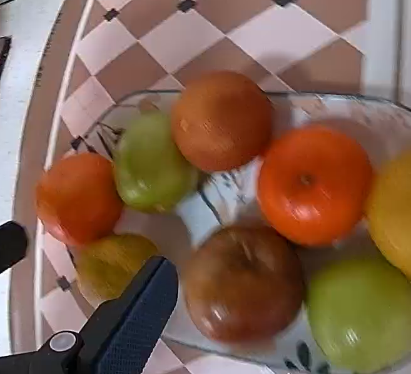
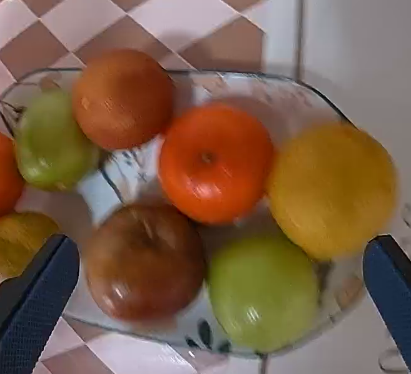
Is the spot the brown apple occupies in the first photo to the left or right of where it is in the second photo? Right.
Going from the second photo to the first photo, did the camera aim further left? Yes.
